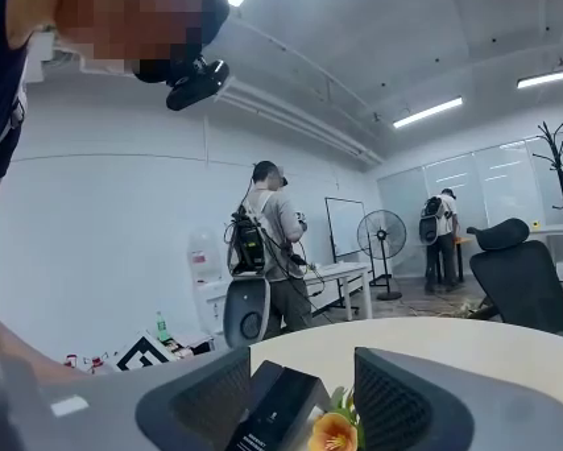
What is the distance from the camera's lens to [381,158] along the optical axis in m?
4.11

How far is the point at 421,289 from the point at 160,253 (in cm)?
372.1

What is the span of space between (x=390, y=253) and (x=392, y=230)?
390 mm

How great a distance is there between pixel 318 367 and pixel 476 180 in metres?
4.53

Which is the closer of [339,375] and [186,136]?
[339,375]

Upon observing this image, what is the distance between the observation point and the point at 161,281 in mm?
1626

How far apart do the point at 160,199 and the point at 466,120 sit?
5.26 metres

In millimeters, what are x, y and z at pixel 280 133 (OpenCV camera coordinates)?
(-36, -1407, 2976)

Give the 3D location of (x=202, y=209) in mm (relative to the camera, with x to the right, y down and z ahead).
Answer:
(-814, -179, 2018)

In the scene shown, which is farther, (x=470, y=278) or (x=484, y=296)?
(x=470, y=278)

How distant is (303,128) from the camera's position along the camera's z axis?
9.119 ft

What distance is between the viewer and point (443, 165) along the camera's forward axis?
329.1 cm

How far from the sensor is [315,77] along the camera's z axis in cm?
287.9

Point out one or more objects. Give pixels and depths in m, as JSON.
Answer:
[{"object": "telephone", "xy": [269, 434], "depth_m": 0.170}]

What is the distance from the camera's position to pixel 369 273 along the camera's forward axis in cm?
348.5

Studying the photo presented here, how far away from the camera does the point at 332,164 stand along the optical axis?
373.6cm

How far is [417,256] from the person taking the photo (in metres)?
3.69

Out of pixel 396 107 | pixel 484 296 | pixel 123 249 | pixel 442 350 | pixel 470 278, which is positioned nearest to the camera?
pixel 442 350
